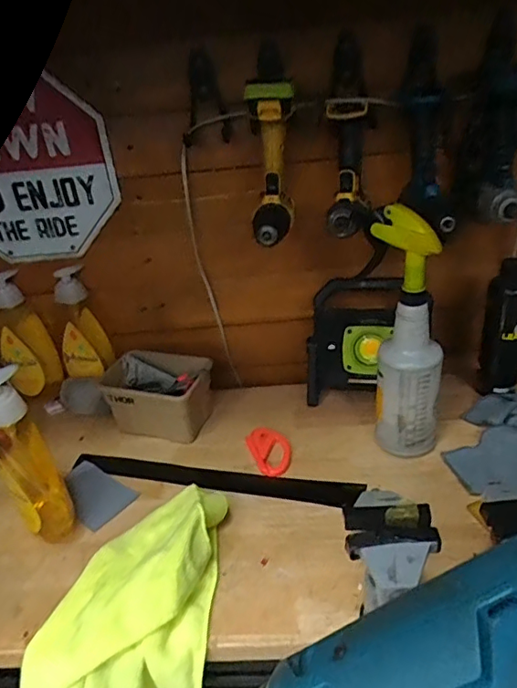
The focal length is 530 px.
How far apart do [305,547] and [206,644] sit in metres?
0.154

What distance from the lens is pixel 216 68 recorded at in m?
0.732

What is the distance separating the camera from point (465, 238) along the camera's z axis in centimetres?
73.4

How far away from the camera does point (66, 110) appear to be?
765 millimetres

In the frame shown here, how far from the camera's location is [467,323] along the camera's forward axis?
0.886 m

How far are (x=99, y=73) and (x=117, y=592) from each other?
66.5 cm

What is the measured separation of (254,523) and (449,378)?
39.3 centimetres

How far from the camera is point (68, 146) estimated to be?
792 millimetres

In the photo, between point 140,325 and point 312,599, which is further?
point 140,325

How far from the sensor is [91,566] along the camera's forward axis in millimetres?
606

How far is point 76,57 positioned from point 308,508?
0.679 meters

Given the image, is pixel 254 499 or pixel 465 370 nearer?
pixel 254 499

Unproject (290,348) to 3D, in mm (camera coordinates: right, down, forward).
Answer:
(55, 7, 906)

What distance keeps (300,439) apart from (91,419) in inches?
13.55

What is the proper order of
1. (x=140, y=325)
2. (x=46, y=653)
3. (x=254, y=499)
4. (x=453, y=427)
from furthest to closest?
(x=140, y=325)
(x=453, y=427)
(x=254, y=499)
(x=46, y=653)

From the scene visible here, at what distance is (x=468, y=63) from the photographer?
0.637 m

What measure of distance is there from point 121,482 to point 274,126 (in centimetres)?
53.3

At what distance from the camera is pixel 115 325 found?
0.931 metres

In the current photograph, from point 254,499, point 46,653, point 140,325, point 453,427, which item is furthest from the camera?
point 140,325

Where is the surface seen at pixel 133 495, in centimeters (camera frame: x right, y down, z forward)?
(-17.4, 21.1, 74.4)

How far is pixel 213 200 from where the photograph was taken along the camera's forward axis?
0.835 m

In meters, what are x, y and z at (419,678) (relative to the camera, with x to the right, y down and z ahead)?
(0.047, 0.099, 0.157)

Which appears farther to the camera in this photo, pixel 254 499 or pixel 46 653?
pixel 254 499
